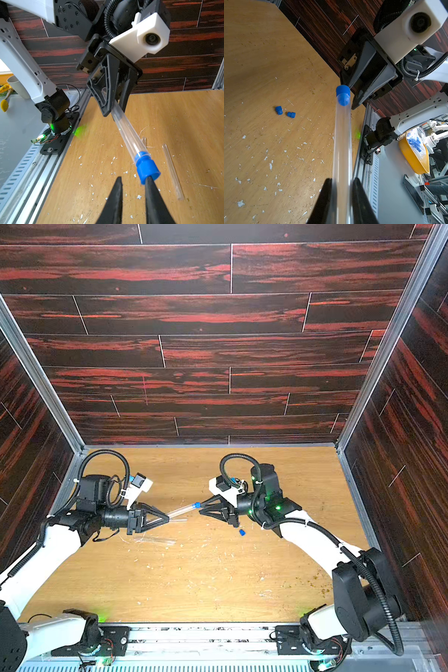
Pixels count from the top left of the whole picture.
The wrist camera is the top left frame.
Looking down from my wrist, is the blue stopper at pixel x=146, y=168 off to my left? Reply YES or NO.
NO

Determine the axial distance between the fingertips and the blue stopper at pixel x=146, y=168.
0.5cm

